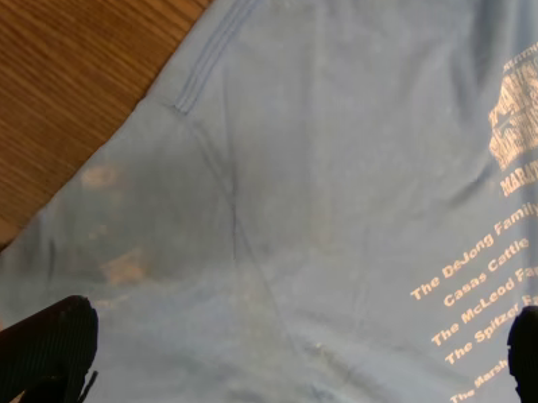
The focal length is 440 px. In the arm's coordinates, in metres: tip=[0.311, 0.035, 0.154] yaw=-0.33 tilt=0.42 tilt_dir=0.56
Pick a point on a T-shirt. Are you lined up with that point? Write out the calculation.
T-shirt: at (420, 152)
Going straight down, the gripper lands at: (227, 188)
Offset right in the image ~ 0.123 m
Offset up in the image ~ 0.019 m
Image right, in the arm's axes = (cos(yaw), sin(yaw)) = (cos(-0.33), sin(-0.33)) = (0.946, -0.324)
Image up, in the arm's axes = (-sin(yaw), cos(yaw)) = (0.324, 0.946)
Move = offset right * image right + offset up * image up = 0.123 * (0.946, -0.324) + 0.019 * (0.324, 0.946) = (0.123, -0.022) m
Goal = tip + move = (0.311, 0.035) + (0.123, -0.022) = (0.434, 0.013) m
Length of the move = sqrt(0.123**2 + (-0.022)**2) = 0.125 m
Lined up (within 0.02 m)? 0.125 >= 0.02, so no
